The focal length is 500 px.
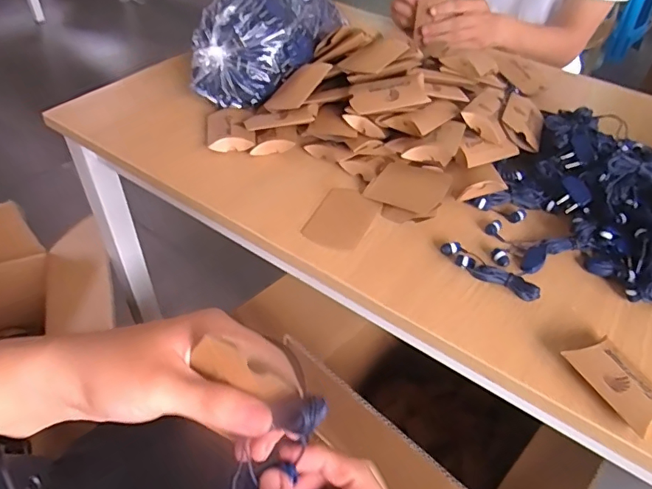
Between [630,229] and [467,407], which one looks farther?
[467,407]

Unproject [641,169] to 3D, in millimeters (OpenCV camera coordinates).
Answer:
(307, -73, 487)

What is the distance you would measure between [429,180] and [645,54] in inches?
89.78

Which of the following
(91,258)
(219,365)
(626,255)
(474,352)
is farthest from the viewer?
(91,258)

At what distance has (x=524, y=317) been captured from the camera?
425 millimetres

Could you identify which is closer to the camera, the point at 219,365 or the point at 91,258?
the point at 219,365

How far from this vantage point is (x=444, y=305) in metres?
0.432

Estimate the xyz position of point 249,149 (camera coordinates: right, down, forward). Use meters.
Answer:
(-0.088, -0.109, 0.576)

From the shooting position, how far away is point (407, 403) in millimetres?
984

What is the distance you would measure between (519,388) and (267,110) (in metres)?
0.405

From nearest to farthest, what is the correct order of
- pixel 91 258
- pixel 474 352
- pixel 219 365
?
pixel 219 365
pixel 474 352
pixel 91 258

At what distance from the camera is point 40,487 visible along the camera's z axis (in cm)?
28.0

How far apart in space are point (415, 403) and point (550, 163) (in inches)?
23.46

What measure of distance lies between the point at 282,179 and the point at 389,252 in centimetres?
14.9

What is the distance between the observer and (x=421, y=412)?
965 millimetres

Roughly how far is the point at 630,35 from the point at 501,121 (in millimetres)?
2092

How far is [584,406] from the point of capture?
369mm

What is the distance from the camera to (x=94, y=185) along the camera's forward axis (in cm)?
68.6

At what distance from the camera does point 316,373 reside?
0.574 meters

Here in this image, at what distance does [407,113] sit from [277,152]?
152 mm

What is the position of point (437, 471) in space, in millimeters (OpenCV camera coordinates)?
(117, 240, 528)

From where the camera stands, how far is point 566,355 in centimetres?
38.7
